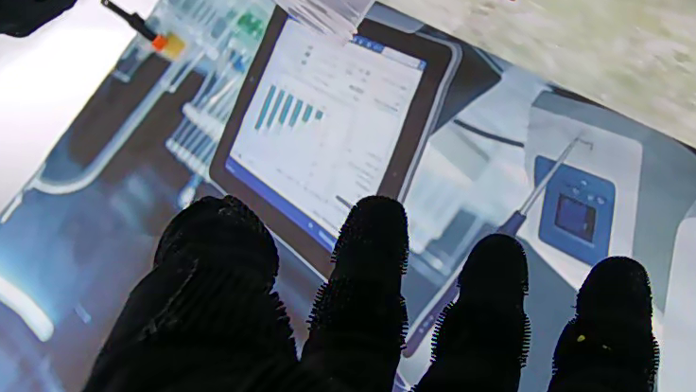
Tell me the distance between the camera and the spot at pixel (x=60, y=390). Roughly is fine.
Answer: It's 921 mm away.
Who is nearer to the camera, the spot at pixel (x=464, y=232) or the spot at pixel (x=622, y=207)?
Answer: Pretty sure it's the spot at pixel (x=622, y=207).
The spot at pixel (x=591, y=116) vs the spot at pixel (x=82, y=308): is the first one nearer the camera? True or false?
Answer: true
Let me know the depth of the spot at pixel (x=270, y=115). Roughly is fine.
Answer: About 897 mm from the camera.
